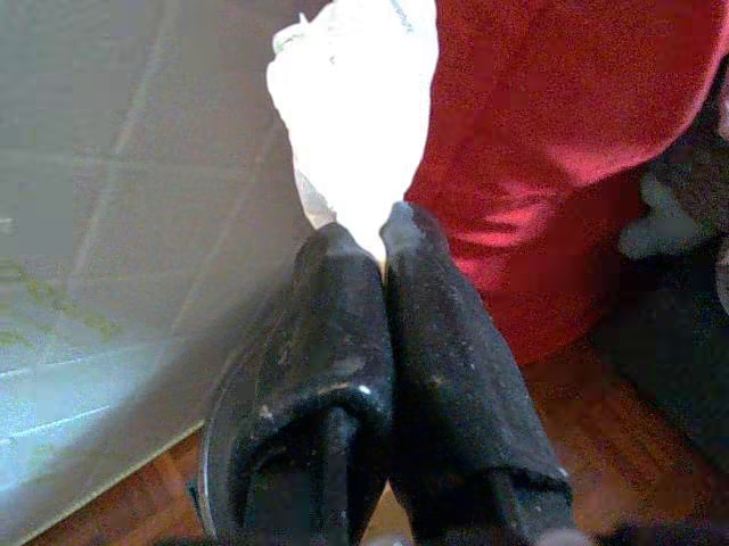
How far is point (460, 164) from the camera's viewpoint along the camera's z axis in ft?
0.79

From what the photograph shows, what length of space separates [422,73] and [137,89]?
20.3 centimetres

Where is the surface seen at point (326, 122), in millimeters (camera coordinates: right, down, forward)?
(-7, -30, 95)

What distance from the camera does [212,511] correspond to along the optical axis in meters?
0.40

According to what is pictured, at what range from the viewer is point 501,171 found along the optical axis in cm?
24.4

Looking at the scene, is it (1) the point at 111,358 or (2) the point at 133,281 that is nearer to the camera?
(2) the point at 133,281

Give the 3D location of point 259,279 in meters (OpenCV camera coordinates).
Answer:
(-0.105, 0.012, 0.470)

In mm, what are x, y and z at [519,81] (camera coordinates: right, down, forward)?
(65, -77, 189)

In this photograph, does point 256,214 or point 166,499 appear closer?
point 256,214

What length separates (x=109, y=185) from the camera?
0.922ft

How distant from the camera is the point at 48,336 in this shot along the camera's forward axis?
349 millimetres

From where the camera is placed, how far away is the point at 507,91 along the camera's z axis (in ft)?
0.63

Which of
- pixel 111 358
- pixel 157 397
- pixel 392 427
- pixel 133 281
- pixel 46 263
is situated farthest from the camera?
pixel 157 397

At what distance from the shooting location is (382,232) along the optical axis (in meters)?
0.09

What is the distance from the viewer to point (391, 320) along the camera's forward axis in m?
0.07

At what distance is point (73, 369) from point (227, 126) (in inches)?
10.28

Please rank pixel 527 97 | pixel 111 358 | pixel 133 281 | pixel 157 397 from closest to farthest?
pixel 527 97 → pixel 133 281 → pixel 111 358 → pixel 157 397

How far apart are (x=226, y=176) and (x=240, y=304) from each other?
0.19 metres

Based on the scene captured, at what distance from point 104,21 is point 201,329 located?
0.32 m

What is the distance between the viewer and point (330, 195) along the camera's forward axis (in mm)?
89

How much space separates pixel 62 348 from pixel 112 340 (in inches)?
1.53

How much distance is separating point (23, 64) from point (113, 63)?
37mm

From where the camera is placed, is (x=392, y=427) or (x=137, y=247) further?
(x=137, y=247)
